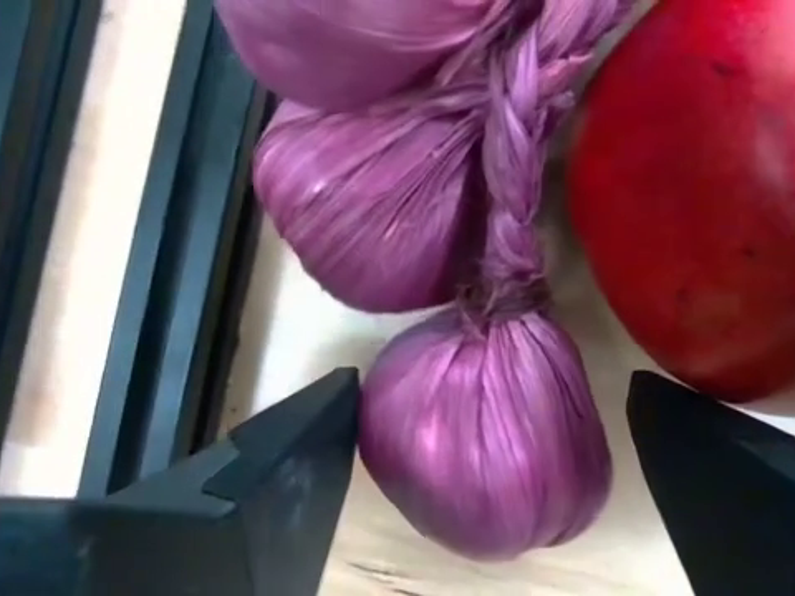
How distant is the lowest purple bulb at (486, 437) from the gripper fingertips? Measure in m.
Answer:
0.024 metres
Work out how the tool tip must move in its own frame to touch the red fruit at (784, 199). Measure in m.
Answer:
right by 0.030 metres / up by 0.045 metres / back by 0.032 metres
